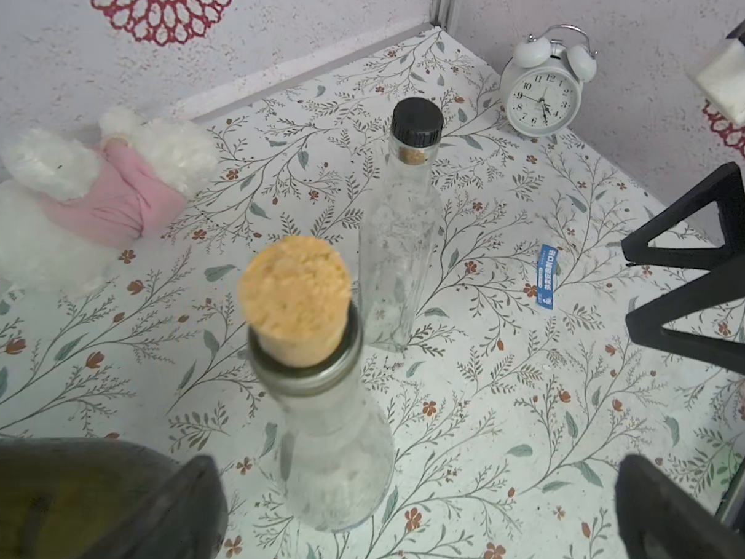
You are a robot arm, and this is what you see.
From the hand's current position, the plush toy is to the left.
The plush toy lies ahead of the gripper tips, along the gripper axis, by 256 mm.
